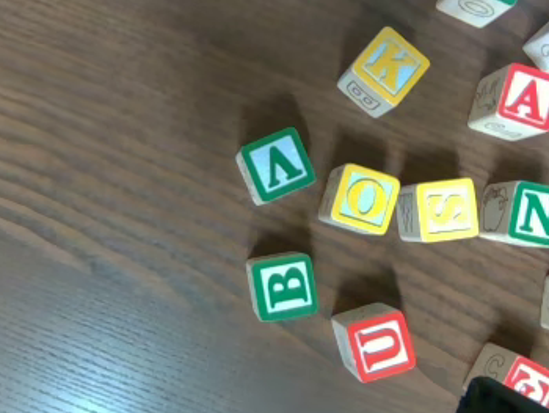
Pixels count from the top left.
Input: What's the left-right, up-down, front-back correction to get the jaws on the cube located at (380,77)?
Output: I'd say 86 mm right, 27 mm up and 193 mm forward.
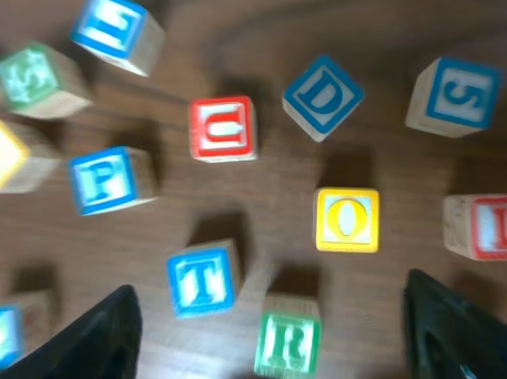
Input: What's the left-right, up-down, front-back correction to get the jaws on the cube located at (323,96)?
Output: I'd say 30 mm right, 34 mm up and 107 mm forward.
